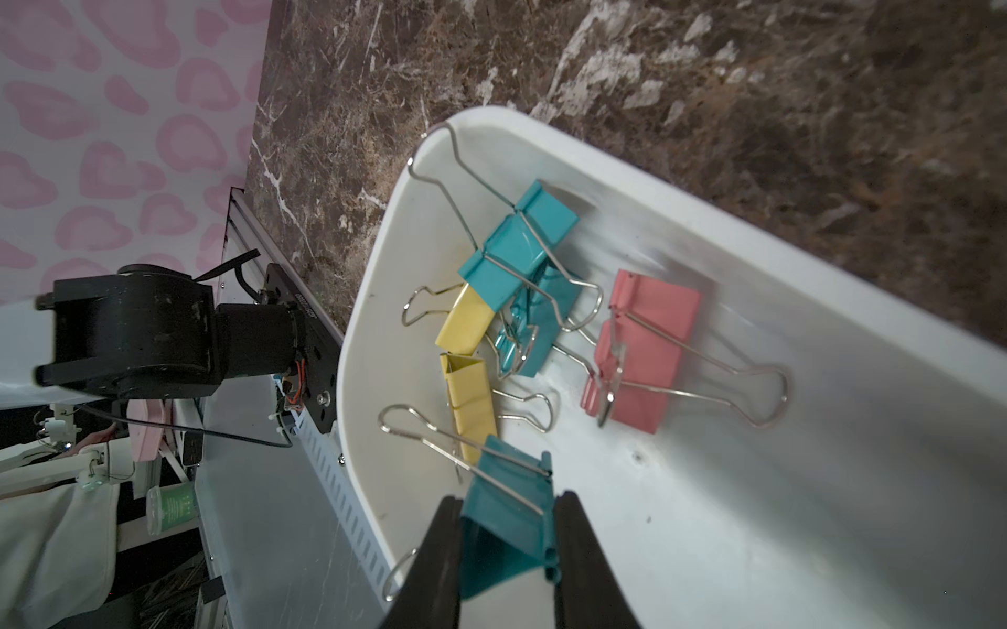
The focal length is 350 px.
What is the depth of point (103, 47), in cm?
39.1
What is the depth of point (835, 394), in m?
0.105
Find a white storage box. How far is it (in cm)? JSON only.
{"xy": [837, 518], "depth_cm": 10.5}
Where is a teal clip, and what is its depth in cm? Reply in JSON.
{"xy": [509, 533], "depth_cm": 7.6}
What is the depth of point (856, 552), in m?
0.103
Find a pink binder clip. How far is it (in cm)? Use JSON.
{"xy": [641, 344], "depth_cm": 12.3}
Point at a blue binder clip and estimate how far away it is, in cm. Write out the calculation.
Position in the image: (501, 265)
Edge pixels: (460, 274), (545, 189)
Span in pixels = √((545 − 460)² + (274 − 189)²) = 120 px
Physical span ≈ 4.9 cm
Distance from the camera = focal length × physical span / span in pixels = 350 × 4.9 / 120 = 14.3 cm
